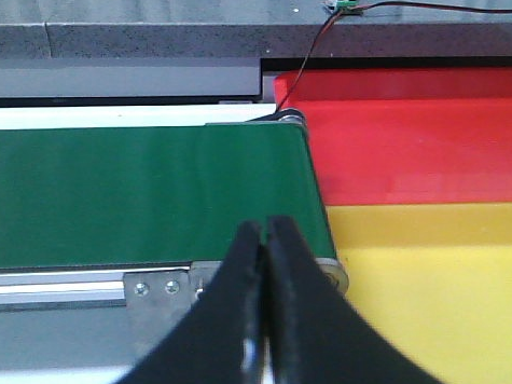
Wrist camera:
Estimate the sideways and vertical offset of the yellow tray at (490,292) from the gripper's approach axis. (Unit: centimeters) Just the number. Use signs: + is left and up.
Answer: [-14.3, -15.5]
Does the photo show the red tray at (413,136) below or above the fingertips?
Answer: above
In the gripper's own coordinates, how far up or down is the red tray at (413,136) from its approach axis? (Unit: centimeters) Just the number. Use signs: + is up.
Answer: -13.5
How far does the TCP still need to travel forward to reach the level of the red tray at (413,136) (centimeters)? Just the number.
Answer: 39.6
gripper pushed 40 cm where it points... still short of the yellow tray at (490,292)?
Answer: no
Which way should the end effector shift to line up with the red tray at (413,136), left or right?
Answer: right
